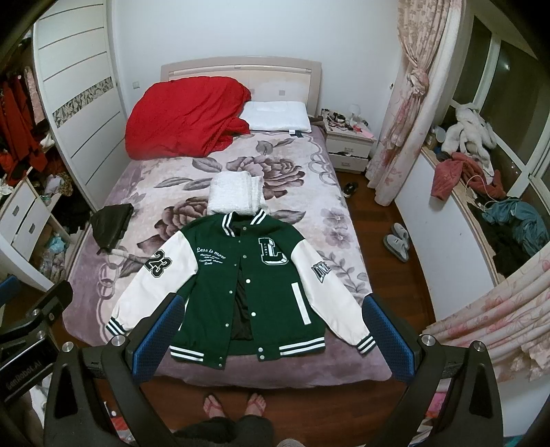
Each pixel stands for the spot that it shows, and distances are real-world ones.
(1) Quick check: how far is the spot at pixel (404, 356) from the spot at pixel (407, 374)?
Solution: Roughly 0.8 centimeters.
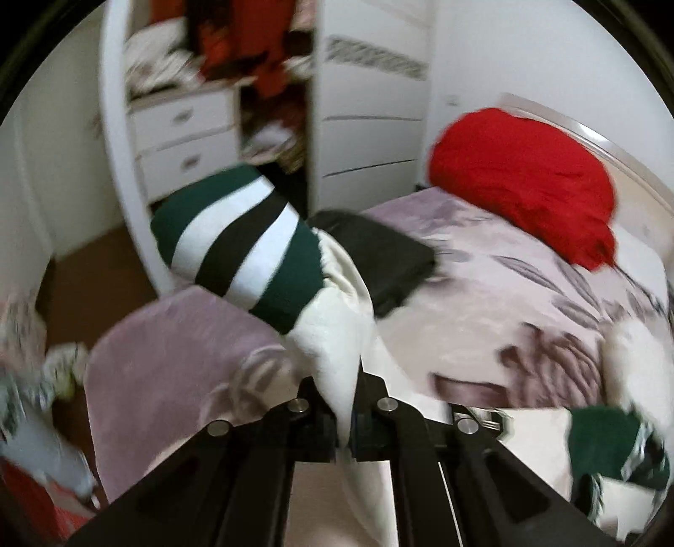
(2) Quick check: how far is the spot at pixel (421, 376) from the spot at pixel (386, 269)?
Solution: Roughly 20.7 centimeters.
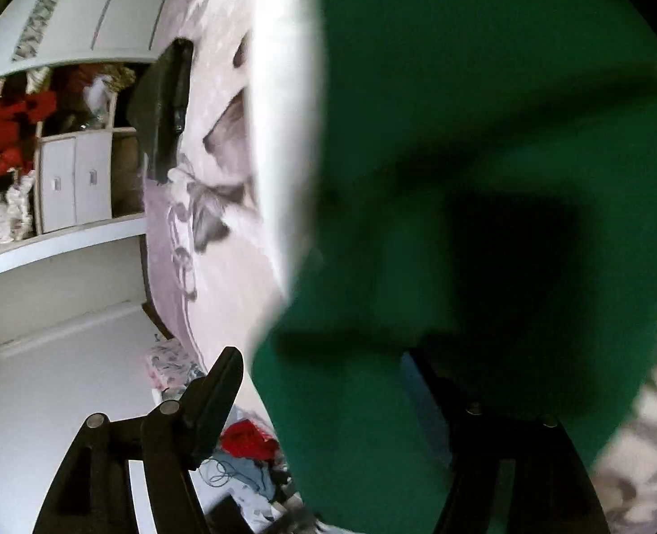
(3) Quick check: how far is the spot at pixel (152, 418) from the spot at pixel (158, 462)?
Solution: Roughly 1.8 centimeters.
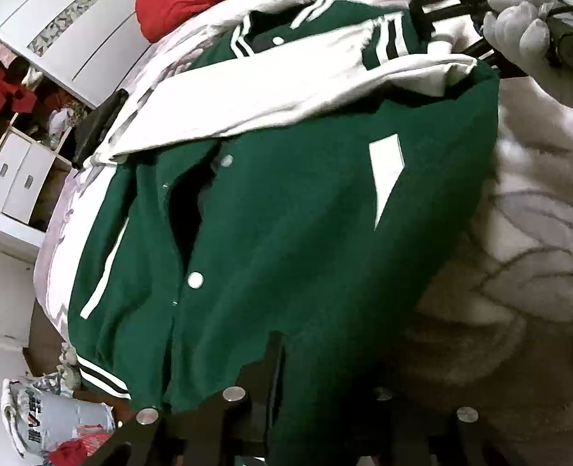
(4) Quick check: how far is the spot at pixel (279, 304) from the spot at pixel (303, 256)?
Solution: Roughly 4.1 centimeters.
